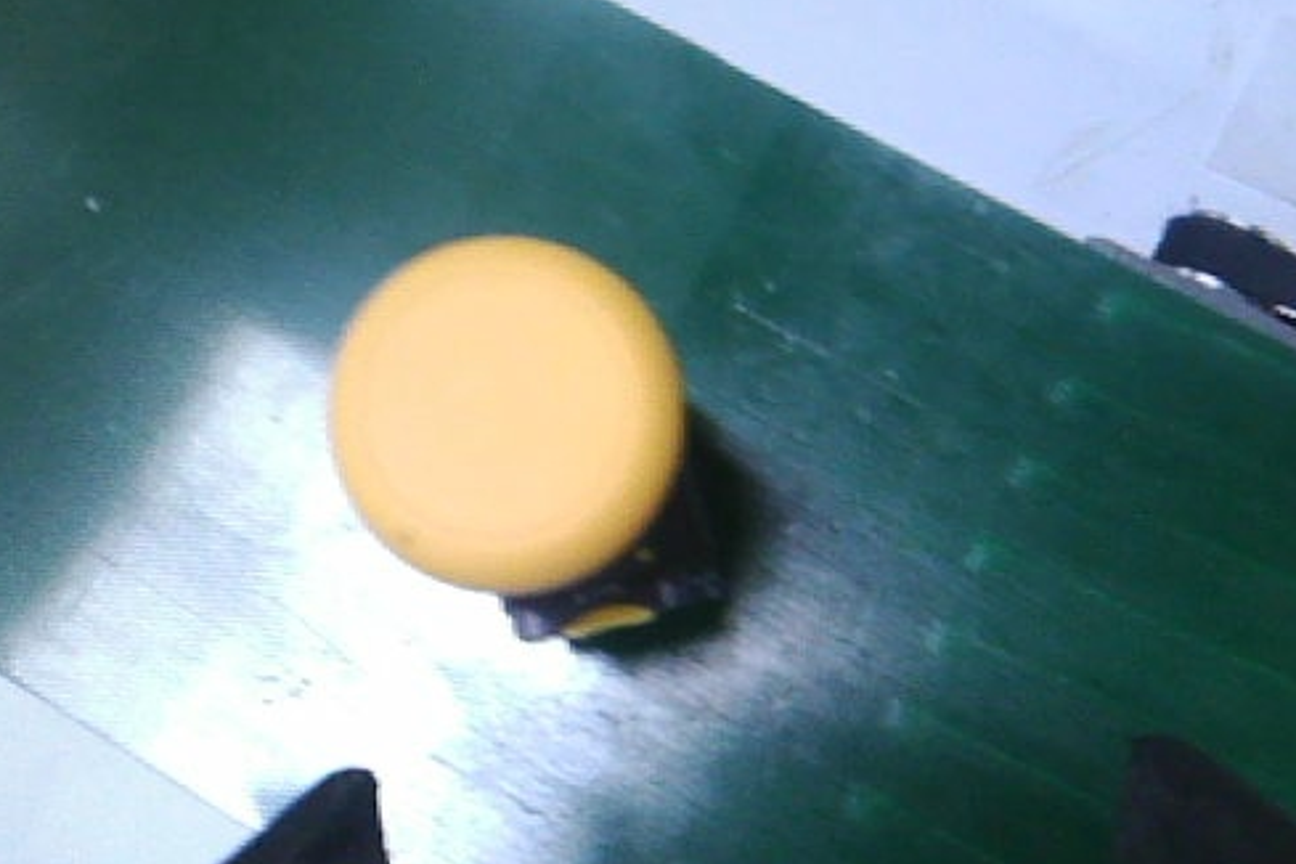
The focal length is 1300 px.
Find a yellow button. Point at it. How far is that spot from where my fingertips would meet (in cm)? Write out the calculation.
Where the fingertips would meet: at (775, 857), depth ≈ 11.7 cm
Yellow button: at (512, 390), depth ≈ 13.8 cm
Forward = object depth − fingertip depth = 13.8 − 11.7 = 2.1 cm
Right of the fingertips ≈ -2.7 cm
Down from the fingertips ≈ -4.3 cm
Distance = √(forward² + right² + down²) = √(2.1² + (-2.7)² + (-4.3)²) = 5.5 cm
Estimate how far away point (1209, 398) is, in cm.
20.9
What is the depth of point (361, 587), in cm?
21.1
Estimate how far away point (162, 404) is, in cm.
21.8
